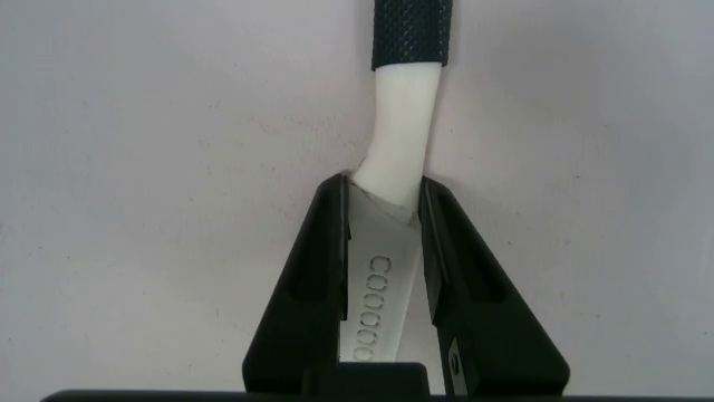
- the spot at pixel <592, 331> or the spot at pixel <95, 84> farther away: The spot at pixel <592, 331>
- the spot at pixel <595, 92> depth estimate: 11 centimetres
- the spot at pixel <114, 40> distance from viewpoint: 10 centimetres
